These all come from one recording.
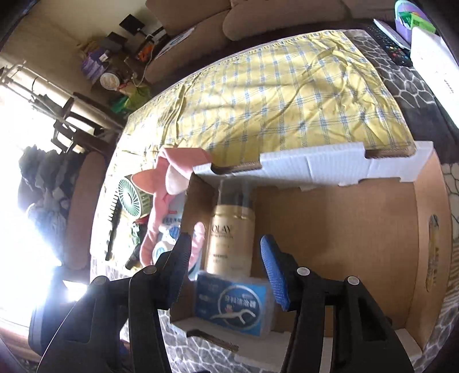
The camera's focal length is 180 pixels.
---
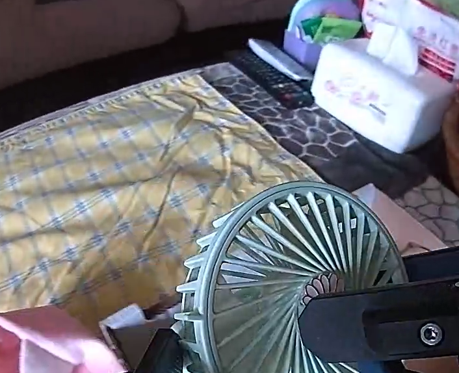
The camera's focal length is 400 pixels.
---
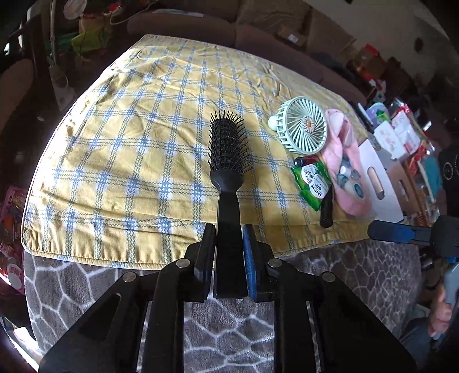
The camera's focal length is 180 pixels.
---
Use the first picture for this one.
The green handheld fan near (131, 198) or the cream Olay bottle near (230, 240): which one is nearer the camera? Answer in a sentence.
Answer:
Of the cream Olay bottle near (230, 240) and the green handheld fan near (131, 198), the one nearer the lens is the cream Olay bottle.
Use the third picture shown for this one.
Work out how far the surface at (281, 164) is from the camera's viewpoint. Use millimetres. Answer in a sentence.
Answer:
The distance between the lens and the surface at (281, 164) is 209 mm.
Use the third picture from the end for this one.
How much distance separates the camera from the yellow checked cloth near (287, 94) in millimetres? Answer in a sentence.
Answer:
The z-distance from the camera to the yellow checked cloth near (287, 94) is 228 mm.
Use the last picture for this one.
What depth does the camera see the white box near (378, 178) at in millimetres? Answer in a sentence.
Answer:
In camera coordinates, the white box near (378, 178) has a depth of 240 mm.
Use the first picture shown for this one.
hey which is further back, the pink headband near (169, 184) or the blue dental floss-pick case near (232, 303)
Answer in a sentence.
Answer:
Comparing the blue dental floss-pick case near (232, 303) and the pink headband near (169, 184), the more distant object is the pink headband.
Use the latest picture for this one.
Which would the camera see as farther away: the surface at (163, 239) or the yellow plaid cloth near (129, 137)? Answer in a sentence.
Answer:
As for the surface at (163, 239) and the yellow plaid cloth near (129, 137), the farther away is the yellow plaid cloth near (129, 137).
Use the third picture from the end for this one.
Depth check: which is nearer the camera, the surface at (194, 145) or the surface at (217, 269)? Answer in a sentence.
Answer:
Between the surface at (194, 145) and the surface at (217, 269), the one closer to the camera is the surface at (217, 269).
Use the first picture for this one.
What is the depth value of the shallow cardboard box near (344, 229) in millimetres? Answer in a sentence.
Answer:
From where the picture was taken, the shallow cardboard box near (344, 229) is about 141 mm away.
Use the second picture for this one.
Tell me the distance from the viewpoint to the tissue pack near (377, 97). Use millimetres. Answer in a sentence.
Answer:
The z-distance from the camera to the tissue pack near (377, 97) is 463 mm.
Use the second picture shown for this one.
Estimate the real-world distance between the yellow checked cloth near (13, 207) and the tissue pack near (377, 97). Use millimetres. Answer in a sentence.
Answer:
The 3D distance between the yellow checked cloth near (13, 207) and the tissue pack near (377, 97) comes to 435 mm.
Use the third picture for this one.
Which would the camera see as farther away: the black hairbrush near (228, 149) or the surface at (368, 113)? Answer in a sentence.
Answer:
Looking at the black hairbrush near (228, 149) and the surface at (368, 113), the one further back is the surface at (368, 113).
